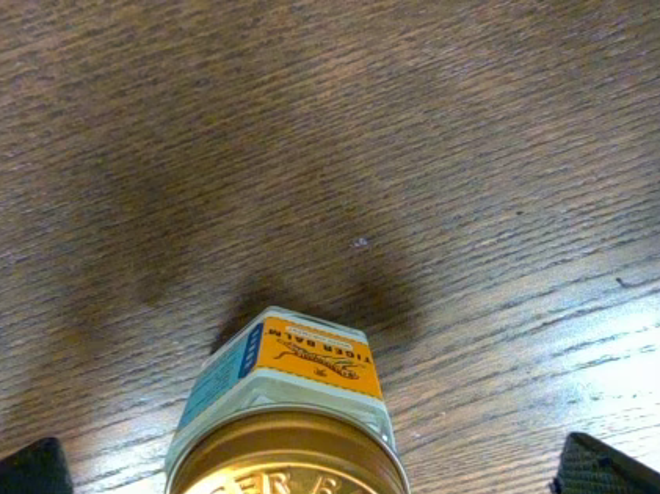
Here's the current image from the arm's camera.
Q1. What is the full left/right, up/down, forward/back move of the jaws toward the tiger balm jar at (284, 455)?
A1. left 4 mm; up 16 mm; back 14 mm

